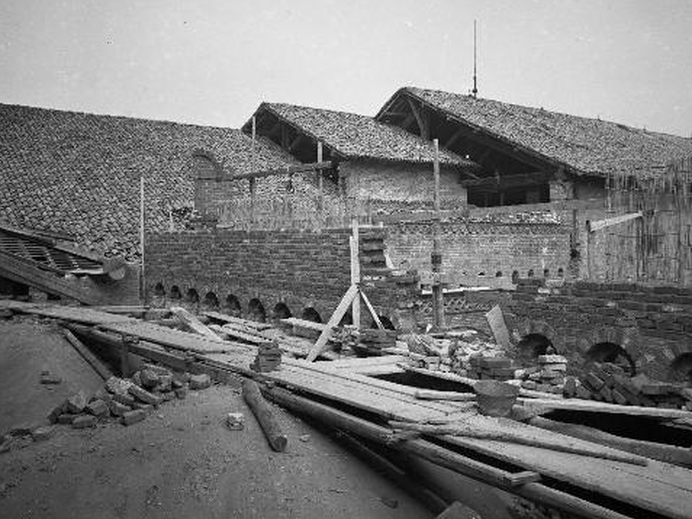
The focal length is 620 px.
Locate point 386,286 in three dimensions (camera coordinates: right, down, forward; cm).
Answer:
(65, 42, 979)

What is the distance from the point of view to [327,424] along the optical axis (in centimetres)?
548

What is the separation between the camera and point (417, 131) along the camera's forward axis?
25.0 metres

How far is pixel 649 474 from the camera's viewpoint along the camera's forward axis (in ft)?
13.5

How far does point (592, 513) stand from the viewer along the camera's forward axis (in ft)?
11.7

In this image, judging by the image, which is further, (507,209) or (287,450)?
(507,209)

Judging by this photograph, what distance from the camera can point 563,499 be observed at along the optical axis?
12.0ft

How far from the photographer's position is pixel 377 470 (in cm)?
491

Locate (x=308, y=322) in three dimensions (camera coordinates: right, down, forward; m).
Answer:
(-0.63, 1.05, 10.43)

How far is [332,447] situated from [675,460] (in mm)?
2648

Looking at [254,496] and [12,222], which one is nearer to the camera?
[254,496]

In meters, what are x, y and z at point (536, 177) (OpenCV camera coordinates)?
(6.26, -2.70, 20.14)

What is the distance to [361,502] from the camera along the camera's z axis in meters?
4.38

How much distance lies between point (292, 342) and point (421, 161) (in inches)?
522

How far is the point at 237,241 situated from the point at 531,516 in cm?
1055

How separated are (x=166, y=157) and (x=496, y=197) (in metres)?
13.4

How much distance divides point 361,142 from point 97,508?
62.6 ft

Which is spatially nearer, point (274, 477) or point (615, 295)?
point (274, 477)

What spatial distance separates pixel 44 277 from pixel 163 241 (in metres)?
8.95

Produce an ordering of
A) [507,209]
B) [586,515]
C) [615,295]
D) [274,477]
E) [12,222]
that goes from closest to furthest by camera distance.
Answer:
[586,515] < [274,477] < [615,295] < [507,209] < [12,222]

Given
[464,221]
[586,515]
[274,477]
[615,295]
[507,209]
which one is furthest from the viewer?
[464,221]

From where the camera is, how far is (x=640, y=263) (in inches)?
273

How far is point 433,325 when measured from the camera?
31.6 feet
